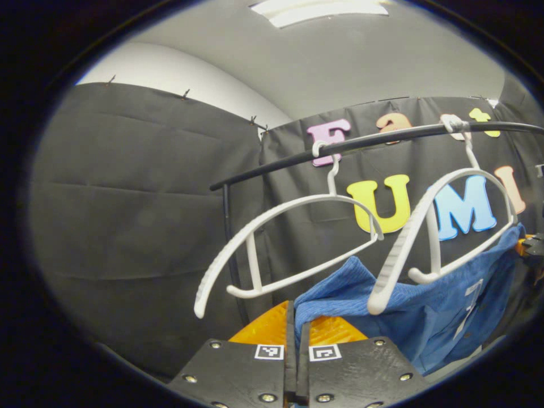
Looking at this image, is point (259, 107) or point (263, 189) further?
point (259, 107)

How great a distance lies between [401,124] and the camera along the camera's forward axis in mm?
749

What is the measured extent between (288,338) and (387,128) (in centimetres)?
113.8

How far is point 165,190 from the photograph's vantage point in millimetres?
714

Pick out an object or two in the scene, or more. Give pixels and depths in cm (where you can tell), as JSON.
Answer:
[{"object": "black upright post", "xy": [228, 236]}, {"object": "black rail", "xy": [377, 139], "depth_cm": 20.6}, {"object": "white hanger", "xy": [436, 226]}, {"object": "blue ribbed garment", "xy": [421, 309]}, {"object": "white tag", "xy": [474, 291]}]

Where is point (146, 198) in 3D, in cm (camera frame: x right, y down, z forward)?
(-53.6, -2.8, 63.4)

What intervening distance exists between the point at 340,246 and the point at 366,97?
8.464 feet

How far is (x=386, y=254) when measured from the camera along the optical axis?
2.176 ft

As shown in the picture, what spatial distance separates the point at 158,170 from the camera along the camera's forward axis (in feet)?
2.29

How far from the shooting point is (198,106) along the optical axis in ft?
3.12

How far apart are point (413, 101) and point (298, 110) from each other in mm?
2149

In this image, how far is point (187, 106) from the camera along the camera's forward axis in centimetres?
88.4

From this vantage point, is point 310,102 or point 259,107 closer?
point 259,107

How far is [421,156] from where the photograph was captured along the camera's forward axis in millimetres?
666

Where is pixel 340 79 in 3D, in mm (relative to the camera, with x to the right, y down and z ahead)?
(832, -1921, 1745)

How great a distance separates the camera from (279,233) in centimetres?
100.0

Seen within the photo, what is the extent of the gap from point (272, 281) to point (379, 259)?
1.952ft

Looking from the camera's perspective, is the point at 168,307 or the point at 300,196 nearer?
the point at 168,307
